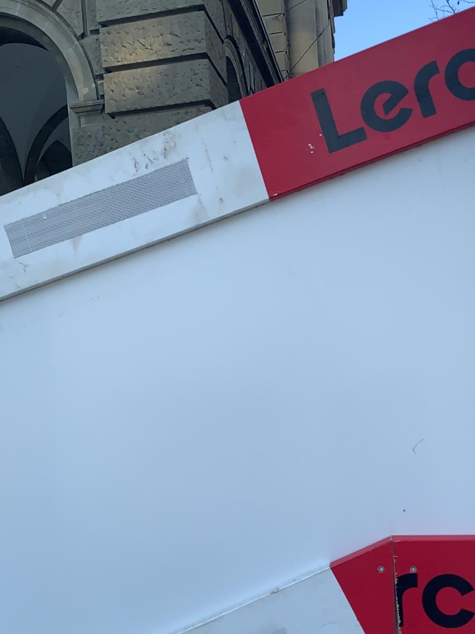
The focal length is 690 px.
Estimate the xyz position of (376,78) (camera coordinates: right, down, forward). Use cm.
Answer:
(19, -33, 97)

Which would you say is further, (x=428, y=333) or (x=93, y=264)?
(x=93, y=264)

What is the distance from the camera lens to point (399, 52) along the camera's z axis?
0.97m

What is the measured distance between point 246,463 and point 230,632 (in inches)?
9.9

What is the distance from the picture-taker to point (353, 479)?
100cm

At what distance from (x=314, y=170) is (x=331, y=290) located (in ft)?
0.56

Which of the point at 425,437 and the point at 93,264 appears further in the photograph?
the point at 93,264

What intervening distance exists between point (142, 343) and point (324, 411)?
293mm

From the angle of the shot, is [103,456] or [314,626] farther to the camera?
[103,456]

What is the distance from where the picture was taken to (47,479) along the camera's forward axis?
3.56ft

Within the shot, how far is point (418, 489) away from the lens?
984 mm

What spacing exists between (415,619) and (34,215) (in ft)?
2.66

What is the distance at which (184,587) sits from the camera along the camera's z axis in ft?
3.44

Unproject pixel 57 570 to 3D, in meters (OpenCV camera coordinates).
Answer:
(-0.29, 0.41, 1.08)

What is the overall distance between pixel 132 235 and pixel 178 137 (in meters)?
0.16

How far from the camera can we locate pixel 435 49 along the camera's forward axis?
37.5 inches

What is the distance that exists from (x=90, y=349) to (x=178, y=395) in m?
0.16

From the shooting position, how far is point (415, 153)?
0.98m

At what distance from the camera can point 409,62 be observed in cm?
96

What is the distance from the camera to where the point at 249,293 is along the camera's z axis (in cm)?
102

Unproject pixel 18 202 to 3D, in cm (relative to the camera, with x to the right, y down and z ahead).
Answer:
(-34, -18, 107)
